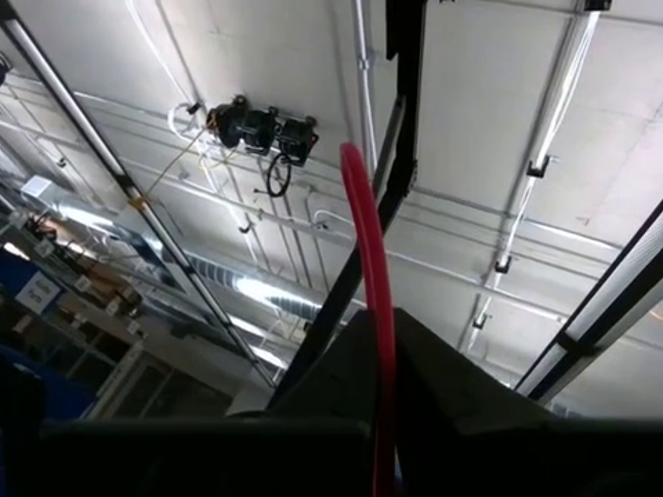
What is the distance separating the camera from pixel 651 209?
2082mm

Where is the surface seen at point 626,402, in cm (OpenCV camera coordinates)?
(216.2, 113.0, 324.5)

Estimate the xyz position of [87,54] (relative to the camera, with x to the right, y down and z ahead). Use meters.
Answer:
(-1.655, -1.316, 2.998)

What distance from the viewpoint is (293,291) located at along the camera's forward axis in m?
4.113

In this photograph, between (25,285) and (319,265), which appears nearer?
(25,285)

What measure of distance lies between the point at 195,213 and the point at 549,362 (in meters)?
3.073

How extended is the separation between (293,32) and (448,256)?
5.465ft

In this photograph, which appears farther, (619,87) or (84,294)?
(84,294)

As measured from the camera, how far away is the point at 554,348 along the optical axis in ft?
6.574

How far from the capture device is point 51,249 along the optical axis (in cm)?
271.4

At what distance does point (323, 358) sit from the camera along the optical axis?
0.254 ft

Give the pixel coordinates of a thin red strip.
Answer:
(363, 220)

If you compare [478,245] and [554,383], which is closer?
[554,383]

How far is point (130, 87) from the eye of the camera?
3095 mm

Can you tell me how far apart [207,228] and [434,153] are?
2.435m

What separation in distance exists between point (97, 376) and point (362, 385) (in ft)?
13.354

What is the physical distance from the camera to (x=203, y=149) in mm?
3283

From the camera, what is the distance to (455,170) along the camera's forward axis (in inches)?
95.42
